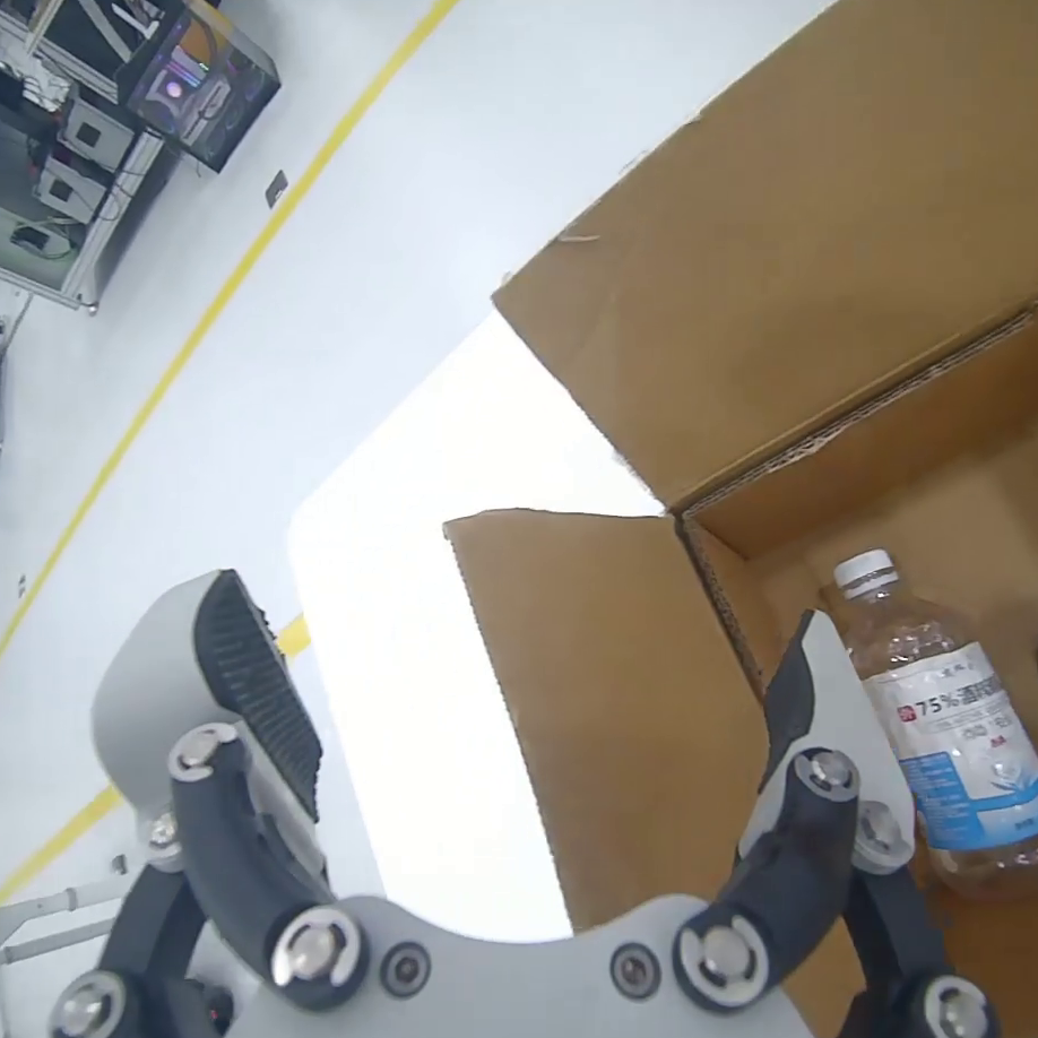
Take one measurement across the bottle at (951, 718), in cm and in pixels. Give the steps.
Physical span ~ 18.2 cm
Opposite edges: (885, 551), (1022, 895)
Span in the image = sqrt((1022 - 885)**2 + (895 - 551)**2) = 370 px
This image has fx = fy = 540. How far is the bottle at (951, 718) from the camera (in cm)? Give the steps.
Depth = focal length * physical span / span in the image = 540 * 18.2 / 370 = 26.6 cm
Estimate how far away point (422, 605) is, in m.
0.52
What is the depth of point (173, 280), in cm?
228.5
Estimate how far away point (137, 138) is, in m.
2.28
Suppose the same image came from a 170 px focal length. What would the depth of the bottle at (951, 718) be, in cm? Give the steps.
Depth = focal length * physical span / span in the image = 170 * 18.2 / 370 = 8.4 cm
